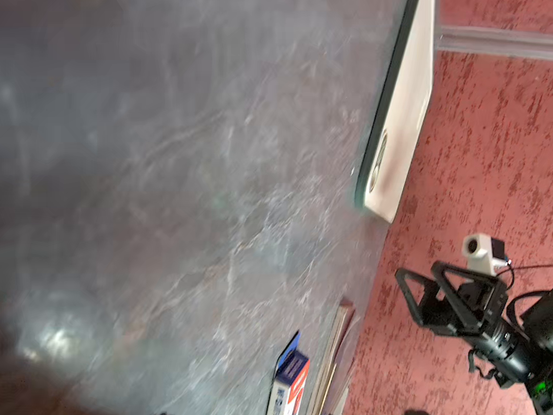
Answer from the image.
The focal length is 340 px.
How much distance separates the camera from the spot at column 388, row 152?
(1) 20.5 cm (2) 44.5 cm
2
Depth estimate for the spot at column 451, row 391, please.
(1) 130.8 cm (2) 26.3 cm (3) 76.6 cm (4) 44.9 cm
3
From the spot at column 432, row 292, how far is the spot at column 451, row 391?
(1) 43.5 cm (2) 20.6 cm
1
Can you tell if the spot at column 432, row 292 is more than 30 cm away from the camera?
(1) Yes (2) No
1
